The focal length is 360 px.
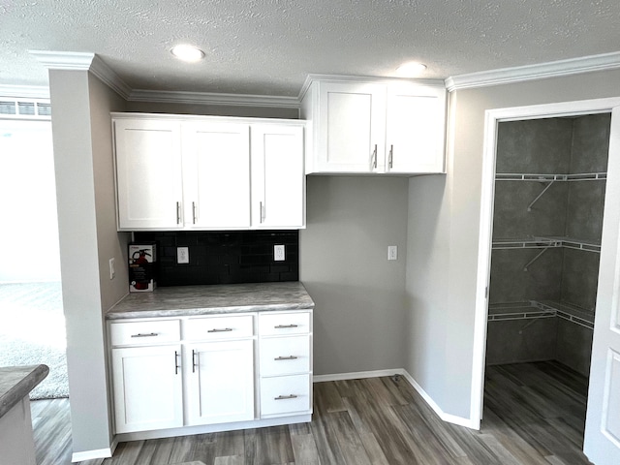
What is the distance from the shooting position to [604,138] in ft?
10.2

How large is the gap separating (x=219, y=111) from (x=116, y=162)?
2.89 feet

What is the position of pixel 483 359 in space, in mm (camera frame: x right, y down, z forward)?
(1188, 870, 2488)

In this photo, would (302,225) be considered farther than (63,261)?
Yes

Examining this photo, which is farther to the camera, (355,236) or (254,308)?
(355,236)

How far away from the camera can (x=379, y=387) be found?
3.12 metres

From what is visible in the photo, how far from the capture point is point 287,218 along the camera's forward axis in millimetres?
2701

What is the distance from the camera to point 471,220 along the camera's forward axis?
2.44 metres

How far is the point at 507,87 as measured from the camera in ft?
7.57

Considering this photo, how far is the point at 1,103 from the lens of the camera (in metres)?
2.67

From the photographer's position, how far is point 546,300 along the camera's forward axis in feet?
11.5

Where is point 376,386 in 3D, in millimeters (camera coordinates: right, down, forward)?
(573, 1326, 3146)

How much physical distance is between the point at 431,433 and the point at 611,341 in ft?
4.11

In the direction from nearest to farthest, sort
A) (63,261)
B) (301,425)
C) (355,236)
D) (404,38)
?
1. (404,38)
2. (63,261)
3. (301,425)
4. (355,236)

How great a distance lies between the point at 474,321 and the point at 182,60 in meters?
2.47

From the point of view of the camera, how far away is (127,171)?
8.06 ft

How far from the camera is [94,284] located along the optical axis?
217 centimetres

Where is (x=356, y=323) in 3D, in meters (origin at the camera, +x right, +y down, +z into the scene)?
(0.41, 0.80, 3.21)

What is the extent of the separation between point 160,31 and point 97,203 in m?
1.05

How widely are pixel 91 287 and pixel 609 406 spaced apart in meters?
3.10

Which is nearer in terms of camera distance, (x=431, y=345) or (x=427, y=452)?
(x=427, y=452)

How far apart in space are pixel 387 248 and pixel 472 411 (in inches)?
53.8

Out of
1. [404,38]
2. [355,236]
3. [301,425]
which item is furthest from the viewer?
[355,236]
